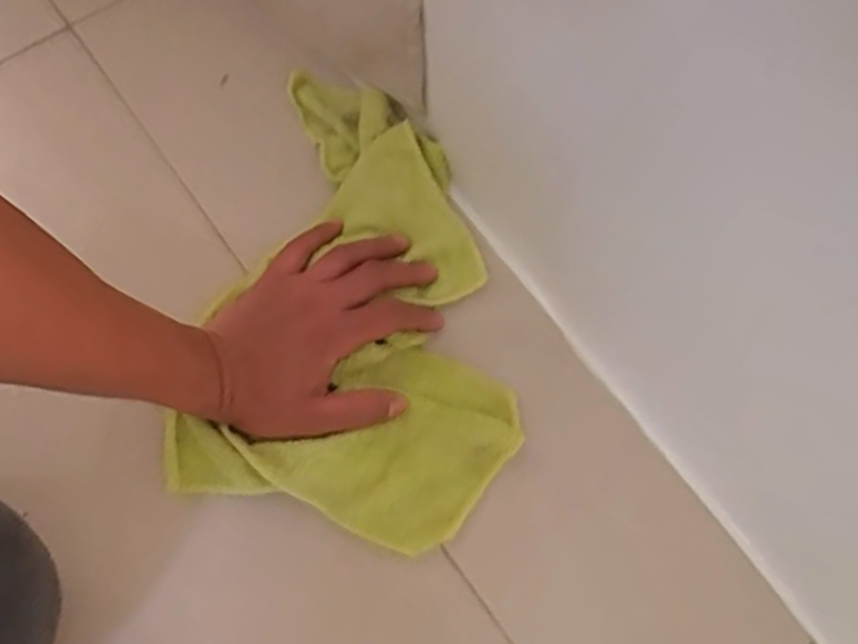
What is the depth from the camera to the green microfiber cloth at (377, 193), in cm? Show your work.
Edges: (374, 88), (228, 494)
True size parallel to the image plane ~ 25.6 cm
Size in the image = sqrt((374 - 228)**2 + (494 - 88)**2) = 431 px
Focal length ~ 800 px
Distance = focal length * true size / size in the image = 800 * 25.6 / 431 = 47.5 cm
